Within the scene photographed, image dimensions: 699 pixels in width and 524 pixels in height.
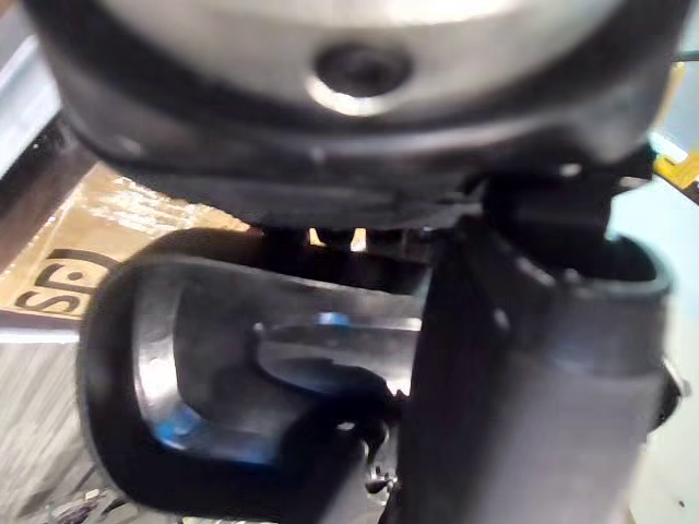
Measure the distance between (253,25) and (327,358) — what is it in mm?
98

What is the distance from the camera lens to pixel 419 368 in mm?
75

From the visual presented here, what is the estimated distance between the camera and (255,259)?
0.313ft

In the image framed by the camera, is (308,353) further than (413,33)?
Yes

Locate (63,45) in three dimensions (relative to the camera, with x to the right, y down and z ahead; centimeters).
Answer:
(-3.9, -3.1, 4.1)

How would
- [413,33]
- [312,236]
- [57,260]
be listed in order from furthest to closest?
[57,260] → [312,236] → [413,33]

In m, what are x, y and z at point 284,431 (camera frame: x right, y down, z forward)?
(-0.030, 0.058, 0.125)

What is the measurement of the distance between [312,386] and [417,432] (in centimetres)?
5.9

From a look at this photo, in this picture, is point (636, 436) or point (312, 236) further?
point (312, 236)

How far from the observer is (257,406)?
0.404ft

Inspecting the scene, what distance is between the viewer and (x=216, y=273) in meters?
0.097

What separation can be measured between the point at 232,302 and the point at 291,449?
6.2cm

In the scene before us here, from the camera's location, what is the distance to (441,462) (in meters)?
0.064

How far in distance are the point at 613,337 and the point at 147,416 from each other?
0.467 feet

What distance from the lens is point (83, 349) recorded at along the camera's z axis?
9.7cm

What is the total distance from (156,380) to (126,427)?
0.063 ft

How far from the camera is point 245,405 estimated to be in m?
0.123

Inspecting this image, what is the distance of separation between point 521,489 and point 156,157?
0.079 metres

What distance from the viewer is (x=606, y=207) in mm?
53

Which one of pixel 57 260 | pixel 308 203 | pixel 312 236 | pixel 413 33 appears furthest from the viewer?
pixel 57 260

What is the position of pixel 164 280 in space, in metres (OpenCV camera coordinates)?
(-0.060, 0.000, 0.098)

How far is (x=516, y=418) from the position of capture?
0.051 m
